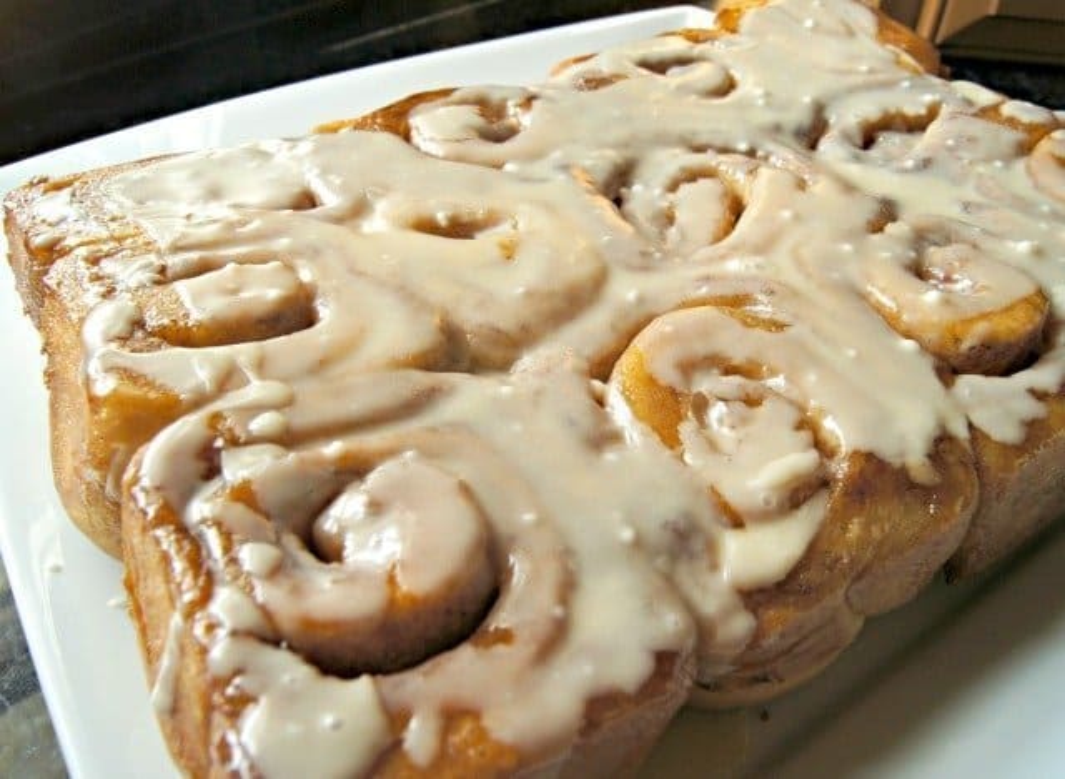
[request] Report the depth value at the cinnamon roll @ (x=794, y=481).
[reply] approximately 38.2 centimeters
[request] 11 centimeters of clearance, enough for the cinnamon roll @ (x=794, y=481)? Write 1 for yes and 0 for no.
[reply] 1
